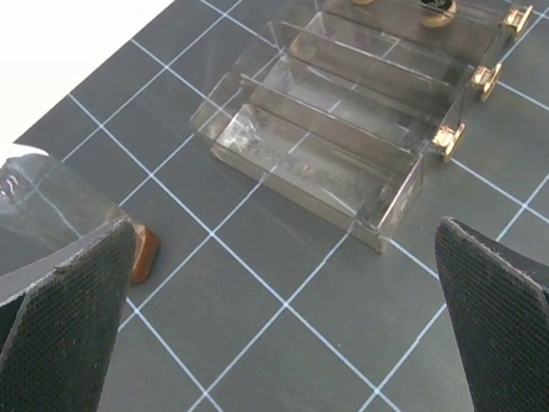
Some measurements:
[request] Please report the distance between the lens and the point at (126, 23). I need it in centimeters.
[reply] 65.1
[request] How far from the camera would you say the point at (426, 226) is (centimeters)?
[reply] 45.7
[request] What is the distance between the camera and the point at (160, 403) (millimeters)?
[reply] 453
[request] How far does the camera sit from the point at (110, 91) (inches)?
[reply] 24.5
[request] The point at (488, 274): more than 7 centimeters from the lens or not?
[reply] yes
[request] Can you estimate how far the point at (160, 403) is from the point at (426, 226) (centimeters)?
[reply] 29.0
